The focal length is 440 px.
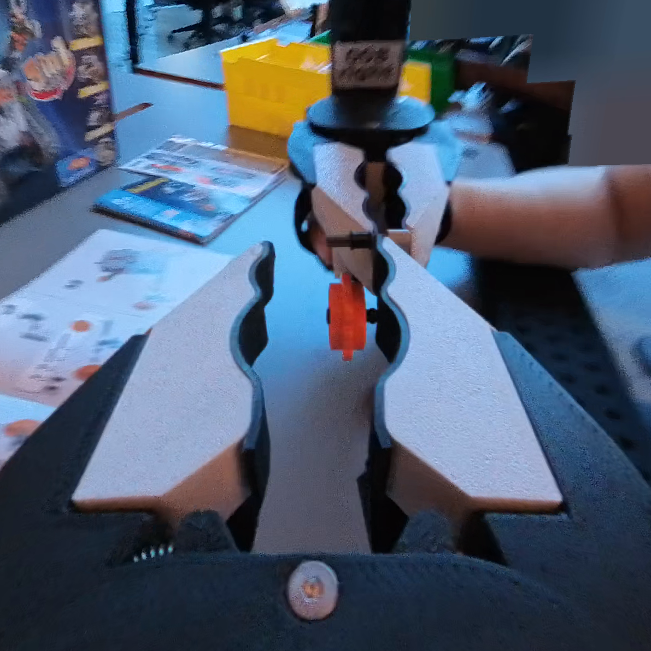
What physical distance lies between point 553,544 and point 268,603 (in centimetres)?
3.7

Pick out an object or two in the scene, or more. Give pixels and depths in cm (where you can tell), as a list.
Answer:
- axle (355,240): 16.1 cm
- booklet (193,184): 48.0 cm
- black perforated mat (557,355): 31.8 cm
- yellow bin (273,88): 58.9 cm
- orange gear (344,317): 18.0 cm
- green bin (439,76)

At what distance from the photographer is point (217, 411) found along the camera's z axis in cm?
7.9

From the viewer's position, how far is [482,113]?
95.0 cm

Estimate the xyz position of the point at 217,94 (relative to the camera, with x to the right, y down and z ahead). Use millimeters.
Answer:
(-200, -433, 774)

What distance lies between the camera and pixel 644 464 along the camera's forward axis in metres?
0.259

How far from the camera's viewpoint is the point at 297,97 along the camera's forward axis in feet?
1.928

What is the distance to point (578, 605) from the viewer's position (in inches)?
2.19

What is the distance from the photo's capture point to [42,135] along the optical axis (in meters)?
0.381

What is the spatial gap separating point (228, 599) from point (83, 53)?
50.2 cm

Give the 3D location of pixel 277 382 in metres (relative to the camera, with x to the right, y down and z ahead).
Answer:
(-0.031, 0.034, 0.290)

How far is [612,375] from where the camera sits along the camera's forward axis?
1.017 ft

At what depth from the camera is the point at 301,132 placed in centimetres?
23.9
